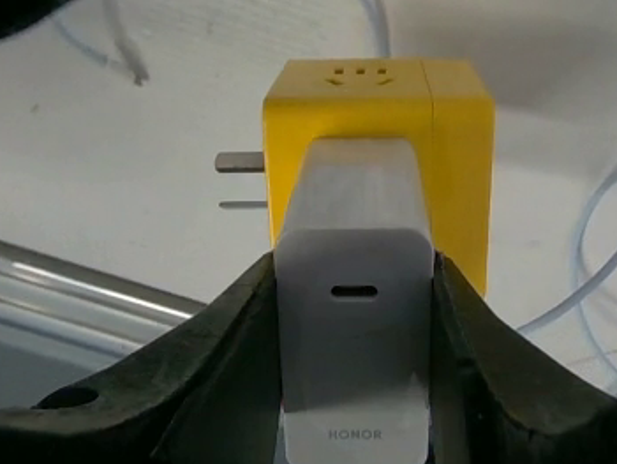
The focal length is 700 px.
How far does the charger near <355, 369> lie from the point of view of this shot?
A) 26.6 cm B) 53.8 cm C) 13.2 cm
C

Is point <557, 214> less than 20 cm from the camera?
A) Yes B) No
B

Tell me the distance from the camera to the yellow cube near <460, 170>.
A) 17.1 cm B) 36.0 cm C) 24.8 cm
A

